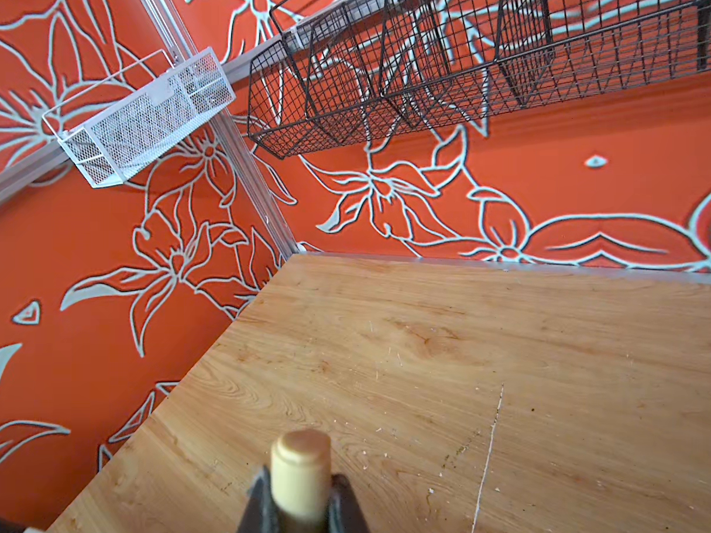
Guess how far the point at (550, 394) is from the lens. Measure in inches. approximately 17.9 in
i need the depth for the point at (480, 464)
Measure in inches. approximately 16.6 in
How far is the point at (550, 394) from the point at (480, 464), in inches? approximately 4.2 in
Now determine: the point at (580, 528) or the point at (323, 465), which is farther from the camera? the point at (580, 528)
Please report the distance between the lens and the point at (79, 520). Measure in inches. approximately 21.4 in
